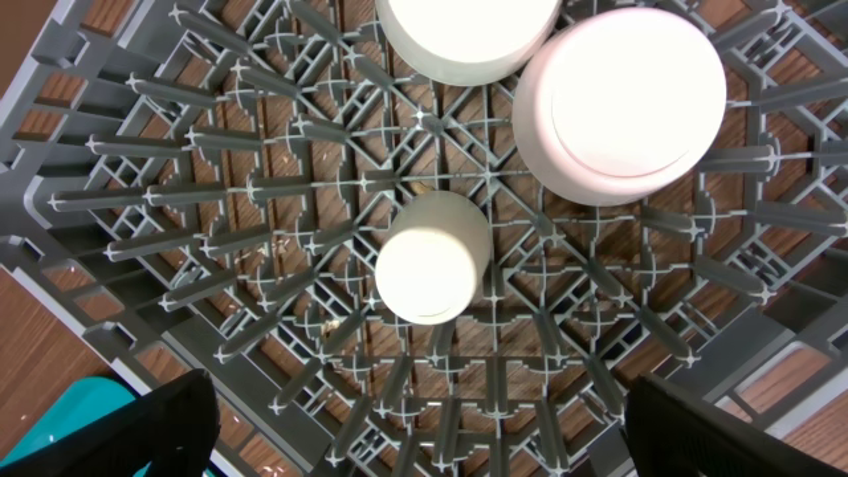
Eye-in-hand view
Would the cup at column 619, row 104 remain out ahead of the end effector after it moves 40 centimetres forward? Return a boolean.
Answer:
false
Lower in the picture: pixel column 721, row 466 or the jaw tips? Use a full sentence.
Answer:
In the picture, pixel column 721, row 466 appears lower than the jaw tips.
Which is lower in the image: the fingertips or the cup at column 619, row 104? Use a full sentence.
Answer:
In the image, the fingertips appear lower than the cup at column 619, row 104.
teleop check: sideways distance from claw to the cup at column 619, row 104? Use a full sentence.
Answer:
The lateral move that lines the hand up with the cup at column 619, row 104 is 104 millimetres to the right.
